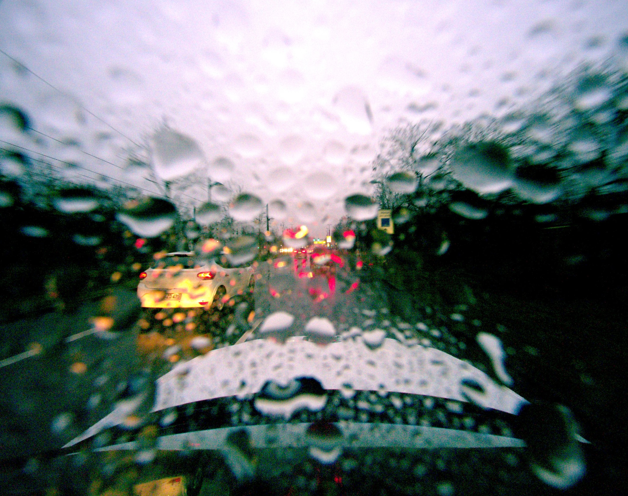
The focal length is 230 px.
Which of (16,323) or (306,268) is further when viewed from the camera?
(306,268)

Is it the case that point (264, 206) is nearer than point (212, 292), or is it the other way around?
point (212, 292)

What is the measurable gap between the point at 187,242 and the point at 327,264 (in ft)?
38.8

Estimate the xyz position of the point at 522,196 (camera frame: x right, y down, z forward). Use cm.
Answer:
(922, -223, 1065)

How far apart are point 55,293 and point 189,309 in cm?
690

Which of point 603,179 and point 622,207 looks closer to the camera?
point 622,207

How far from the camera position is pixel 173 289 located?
444 centimetres

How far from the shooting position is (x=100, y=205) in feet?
29.4

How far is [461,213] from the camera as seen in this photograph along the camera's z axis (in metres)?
16.6

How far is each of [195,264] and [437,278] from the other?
8393 mm

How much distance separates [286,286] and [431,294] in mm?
5137

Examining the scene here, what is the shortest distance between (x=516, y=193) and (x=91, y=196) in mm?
17749

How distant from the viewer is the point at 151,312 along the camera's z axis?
432 centimetres

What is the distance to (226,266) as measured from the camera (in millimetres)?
5926

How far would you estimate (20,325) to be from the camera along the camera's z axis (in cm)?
489

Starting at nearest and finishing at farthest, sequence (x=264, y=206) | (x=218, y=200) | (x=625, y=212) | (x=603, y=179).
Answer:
(x=625, y=212) → (x=603, y=179) → (x=218, y=200) → (x=264, y=206)

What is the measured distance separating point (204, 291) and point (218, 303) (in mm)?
365

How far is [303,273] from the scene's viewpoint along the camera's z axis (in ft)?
52.2

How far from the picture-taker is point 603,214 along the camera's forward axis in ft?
22.8

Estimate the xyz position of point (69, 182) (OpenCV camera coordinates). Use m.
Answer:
(-8.89, -2.24, 8.39)

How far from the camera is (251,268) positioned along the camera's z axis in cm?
740

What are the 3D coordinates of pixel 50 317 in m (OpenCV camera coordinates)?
(-6.31, 1.64, 5.53)

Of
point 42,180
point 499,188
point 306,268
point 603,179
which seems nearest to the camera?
point 603,179
